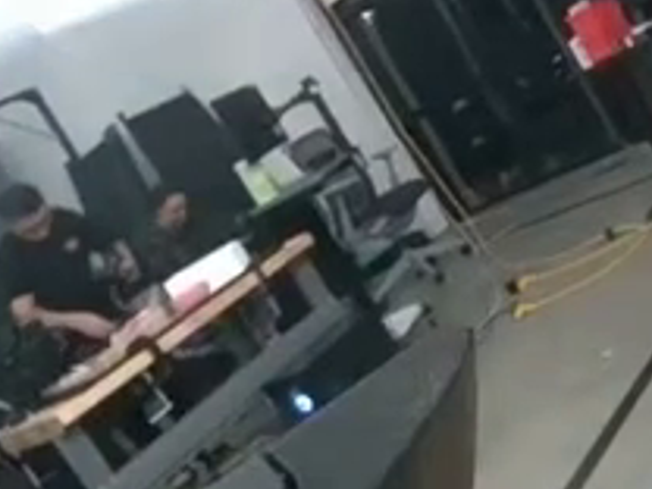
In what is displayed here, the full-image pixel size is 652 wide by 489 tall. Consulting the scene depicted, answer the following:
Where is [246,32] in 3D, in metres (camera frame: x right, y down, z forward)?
(-0.374, -1.062, 5.262)

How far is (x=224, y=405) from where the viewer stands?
12.477ft

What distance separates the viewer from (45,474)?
373.0 cm

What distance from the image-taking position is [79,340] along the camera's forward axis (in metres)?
3.98

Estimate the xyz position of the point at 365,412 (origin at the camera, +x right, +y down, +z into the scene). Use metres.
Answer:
(0.003, 0.013, 0.084)

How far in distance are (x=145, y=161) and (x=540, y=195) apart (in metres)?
2.08

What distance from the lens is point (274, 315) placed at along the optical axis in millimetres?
4154

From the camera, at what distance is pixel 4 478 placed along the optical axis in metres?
3.82

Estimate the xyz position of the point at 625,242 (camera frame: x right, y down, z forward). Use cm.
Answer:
(140.4, -0.2, 463.3)

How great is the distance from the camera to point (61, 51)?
479.2cm

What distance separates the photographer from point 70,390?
3700mm

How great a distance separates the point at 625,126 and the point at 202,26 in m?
2.13

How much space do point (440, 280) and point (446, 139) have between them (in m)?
0.76

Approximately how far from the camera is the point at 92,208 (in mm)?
4277

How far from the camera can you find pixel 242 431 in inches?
155.07
